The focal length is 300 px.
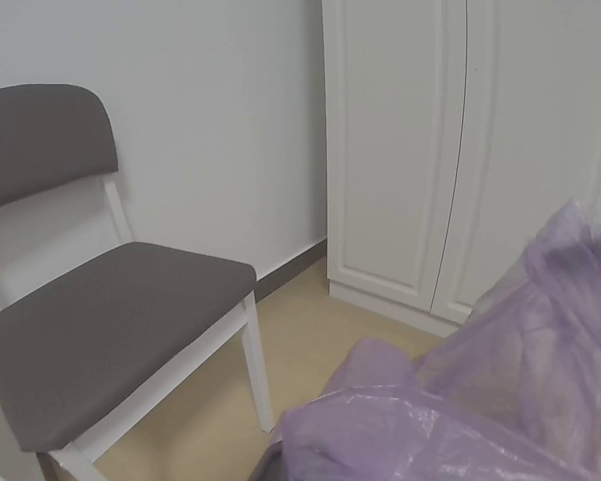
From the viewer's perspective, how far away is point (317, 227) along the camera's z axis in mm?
1385

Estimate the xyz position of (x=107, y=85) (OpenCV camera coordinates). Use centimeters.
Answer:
(-41.9, -36.1, 55.7)

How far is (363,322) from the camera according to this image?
99.4cm

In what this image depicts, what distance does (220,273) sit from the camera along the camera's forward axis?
44.8 centimetres

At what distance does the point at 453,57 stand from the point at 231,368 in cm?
102.4

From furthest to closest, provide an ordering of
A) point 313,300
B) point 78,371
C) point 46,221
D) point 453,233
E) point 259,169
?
1. point 313,300
2. point 259,169
3. point 453,233
4. point 46,221
5. point 78,371

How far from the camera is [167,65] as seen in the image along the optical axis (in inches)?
26.06

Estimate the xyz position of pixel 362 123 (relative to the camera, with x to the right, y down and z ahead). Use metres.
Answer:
(0.177, -0.340, 0.833)

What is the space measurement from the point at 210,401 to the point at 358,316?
0.586 meters

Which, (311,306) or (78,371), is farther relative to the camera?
(311,306)

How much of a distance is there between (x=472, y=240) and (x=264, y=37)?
88.7 cm

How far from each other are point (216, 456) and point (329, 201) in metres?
0.817

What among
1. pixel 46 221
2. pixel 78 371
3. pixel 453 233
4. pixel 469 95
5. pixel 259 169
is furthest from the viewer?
pixel 259 169

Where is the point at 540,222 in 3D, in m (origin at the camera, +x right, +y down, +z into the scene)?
(0.590, -0.066, 0.620)

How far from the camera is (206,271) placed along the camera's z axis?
456 millimetres

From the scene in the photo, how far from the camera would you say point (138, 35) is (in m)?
0.581

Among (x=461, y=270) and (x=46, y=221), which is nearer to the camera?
(x=46, y=221)

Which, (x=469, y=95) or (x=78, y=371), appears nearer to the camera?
(x=78, y=371)

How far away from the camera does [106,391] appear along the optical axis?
0.778 feet

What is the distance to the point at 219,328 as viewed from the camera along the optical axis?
0.421 m

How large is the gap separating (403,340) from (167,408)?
0.748 metres

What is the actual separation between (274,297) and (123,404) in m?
0.899

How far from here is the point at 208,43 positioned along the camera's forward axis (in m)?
0.737
